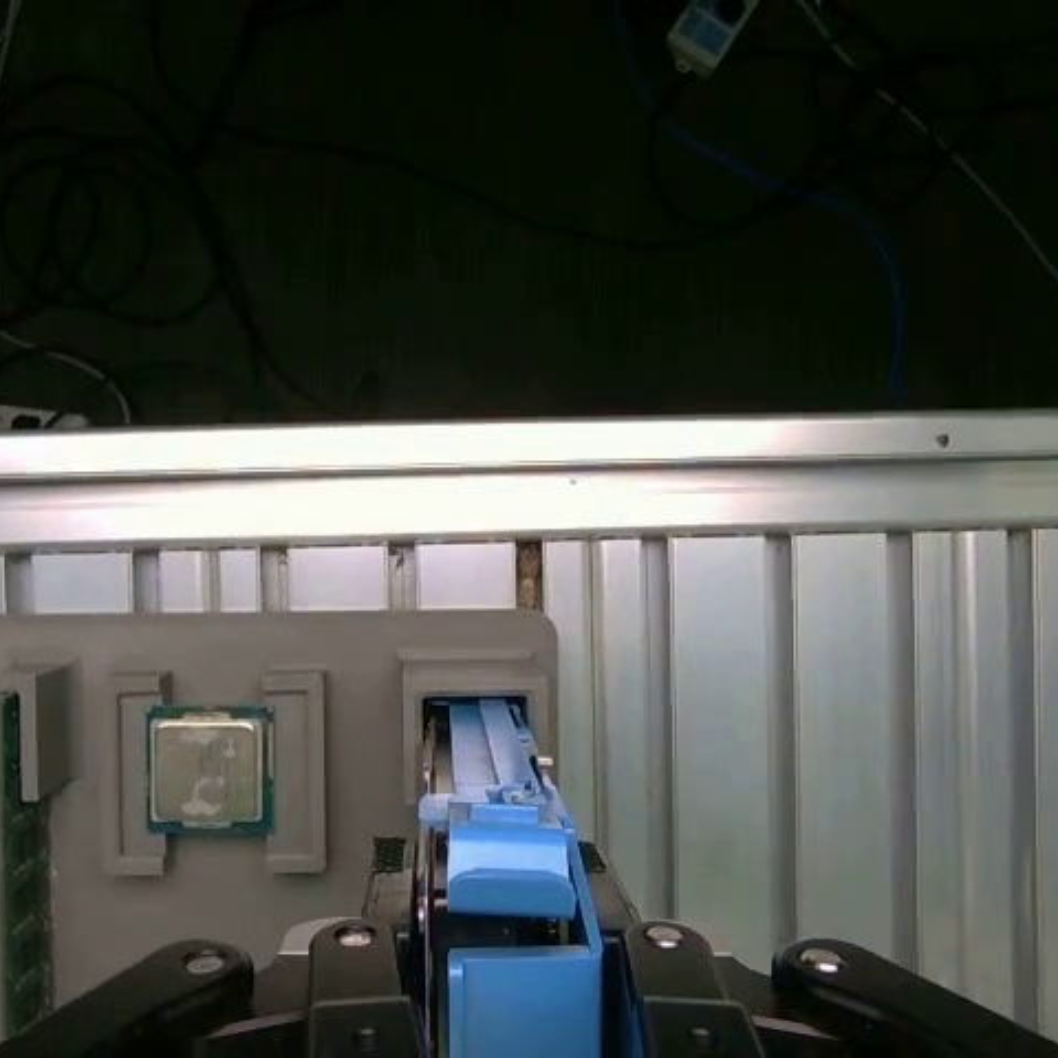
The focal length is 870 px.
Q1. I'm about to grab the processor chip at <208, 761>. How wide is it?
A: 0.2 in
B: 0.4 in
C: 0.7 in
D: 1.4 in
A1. D

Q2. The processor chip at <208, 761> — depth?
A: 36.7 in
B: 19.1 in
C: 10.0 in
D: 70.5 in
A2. C

